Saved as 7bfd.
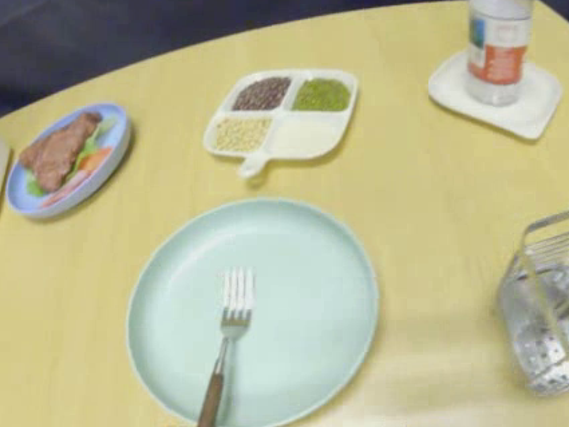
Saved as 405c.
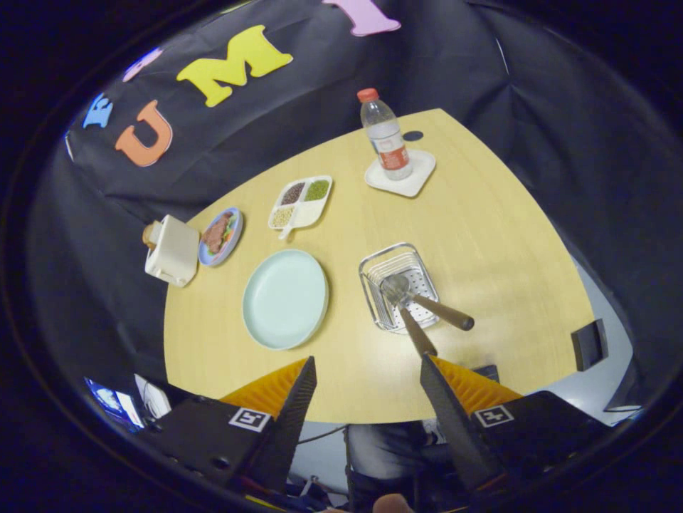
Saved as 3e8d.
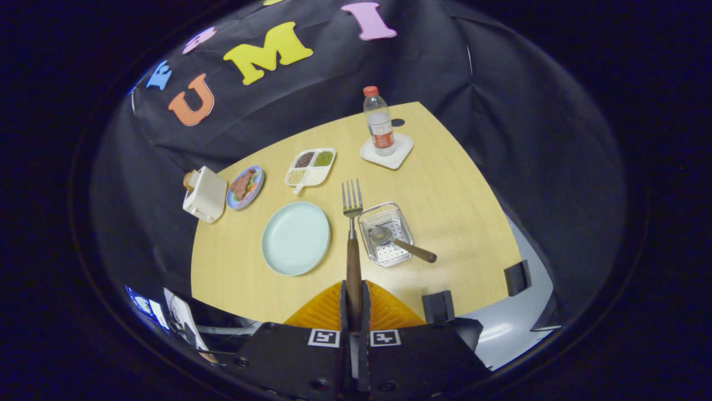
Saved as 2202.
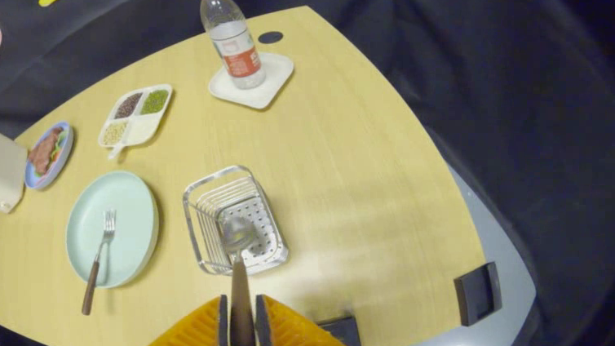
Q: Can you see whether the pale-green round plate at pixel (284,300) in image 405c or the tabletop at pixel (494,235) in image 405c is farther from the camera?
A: pale-green round plate
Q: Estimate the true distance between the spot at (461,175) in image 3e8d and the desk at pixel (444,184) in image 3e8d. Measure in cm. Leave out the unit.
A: 5.6
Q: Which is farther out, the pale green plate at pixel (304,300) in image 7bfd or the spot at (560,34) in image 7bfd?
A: spot at (560,34) in image 7bfd
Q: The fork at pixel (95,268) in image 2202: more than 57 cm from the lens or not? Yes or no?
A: No
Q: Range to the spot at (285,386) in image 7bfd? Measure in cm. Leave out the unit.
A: 28.0
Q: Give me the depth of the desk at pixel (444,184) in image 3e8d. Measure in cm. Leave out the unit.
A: 39.4
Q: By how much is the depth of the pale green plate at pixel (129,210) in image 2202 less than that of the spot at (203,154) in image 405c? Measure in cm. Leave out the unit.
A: 38.5
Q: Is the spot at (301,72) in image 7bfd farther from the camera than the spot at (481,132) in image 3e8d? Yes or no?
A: No
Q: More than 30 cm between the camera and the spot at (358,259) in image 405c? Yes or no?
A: Yes
